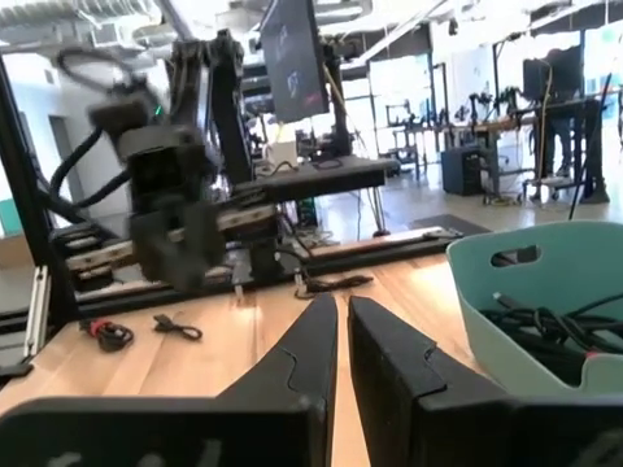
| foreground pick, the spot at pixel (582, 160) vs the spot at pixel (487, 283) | The spot at pixel (487, 283) |
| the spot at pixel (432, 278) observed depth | 697 millimeters |
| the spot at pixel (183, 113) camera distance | 496 millimeters |
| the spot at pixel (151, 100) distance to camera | 391 millimeters |
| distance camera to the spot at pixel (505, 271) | 461 millimeters |
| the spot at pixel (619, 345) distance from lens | 395 millimeters |
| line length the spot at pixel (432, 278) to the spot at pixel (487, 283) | 242 millimeters |
